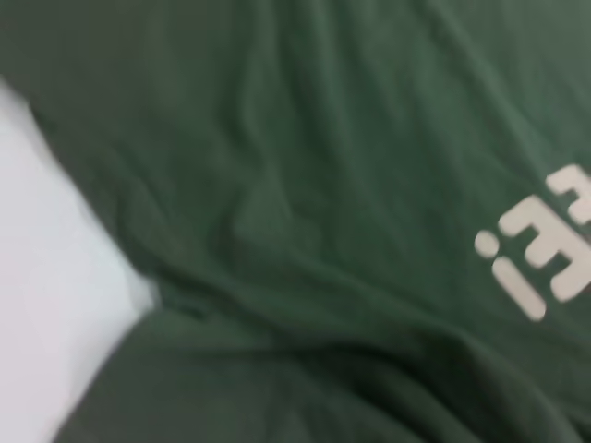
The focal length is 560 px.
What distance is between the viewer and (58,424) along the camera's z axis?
23.1 centimetres

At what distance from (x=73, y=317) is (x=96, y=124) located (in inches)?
4.13

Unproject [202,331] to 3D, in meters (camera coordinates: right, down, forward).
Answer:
(-0.037, 0.045, 0.238)

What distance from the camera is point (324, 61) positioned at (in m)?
0.342

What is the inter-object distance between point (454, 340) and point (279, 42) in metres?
0.208

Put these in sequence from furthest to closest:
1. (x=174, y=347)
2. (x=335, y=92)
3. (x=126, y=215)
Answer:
1. (x=335, y=92)
2. (x=126, y=215)
3. (x=174, y=347)

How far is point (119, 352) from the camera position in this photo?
0.237 metres

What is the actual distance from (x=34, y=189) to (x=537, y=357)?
258 millimetres

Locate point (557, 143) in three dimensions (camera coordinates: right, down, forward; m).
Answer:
(0.161, -0.050, 0.342)

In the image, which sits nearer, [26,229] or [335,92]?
[26,229]

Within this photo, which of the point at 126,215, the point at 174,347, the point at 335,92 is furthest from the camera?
the point at 335,92

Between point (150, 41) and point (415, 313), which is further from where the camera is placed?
point (150, 41)

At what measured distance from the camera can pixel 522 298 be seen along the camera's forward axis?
286 mm

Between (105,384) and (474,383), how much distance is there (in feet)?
0.500

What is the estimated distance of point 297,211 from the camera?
11.11 inches

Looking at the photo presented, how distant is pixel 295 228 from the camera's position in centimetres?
27.7

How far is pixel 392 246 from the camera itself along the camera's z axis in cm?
28.0

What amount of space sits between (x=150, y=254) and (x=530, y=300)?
19.0 cm

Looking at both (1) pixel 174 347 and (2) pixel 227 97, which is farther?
(2) pixel 227 97

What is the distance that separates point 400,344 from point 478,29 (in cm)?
24.2

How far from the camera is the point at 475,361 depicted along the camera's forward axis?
0.766 feet

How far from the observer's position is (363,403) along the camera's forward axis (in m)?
0.236

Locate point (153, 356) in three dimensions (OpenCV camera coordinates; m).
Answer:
(-0.057, 0.055, 0.236)
